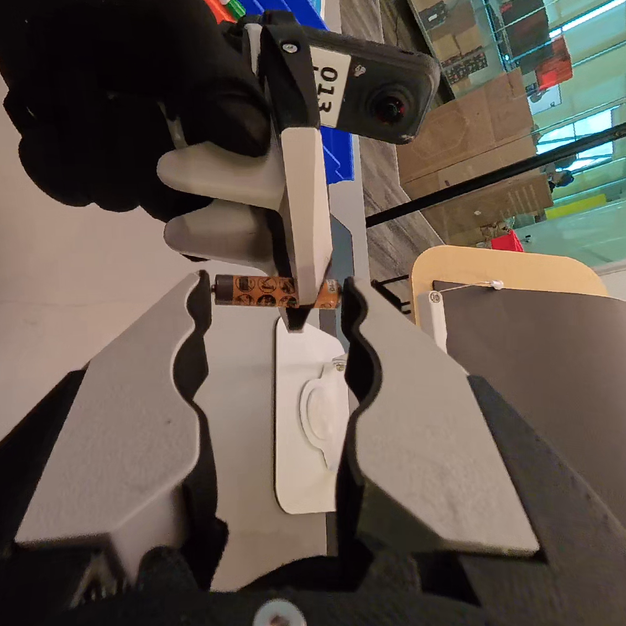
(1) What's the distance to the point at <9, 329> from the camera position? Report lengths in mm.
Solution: 266
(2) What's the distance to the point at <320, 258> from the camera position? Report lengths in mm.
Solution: 150
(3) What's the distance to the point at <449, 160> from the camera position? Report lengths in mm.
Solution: 3425
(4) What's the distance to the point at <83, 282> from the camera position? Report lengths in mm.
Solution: 318
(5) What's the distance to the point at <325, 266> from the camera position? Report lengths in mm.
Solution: 153
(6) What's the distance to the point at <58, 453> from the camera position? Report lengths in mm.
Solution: 70
